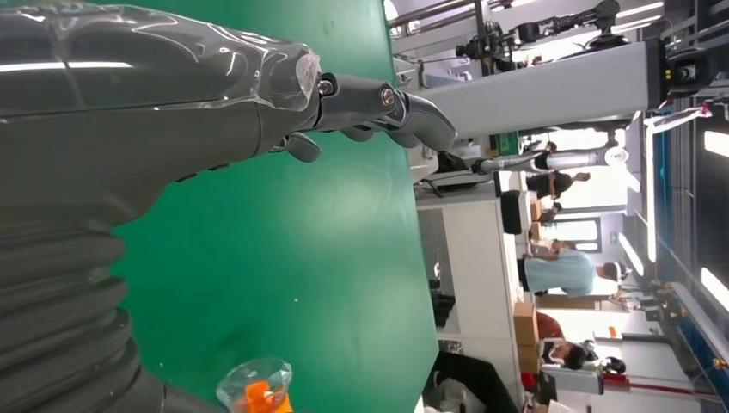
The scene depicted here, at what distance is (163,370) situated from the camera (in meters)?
0.310
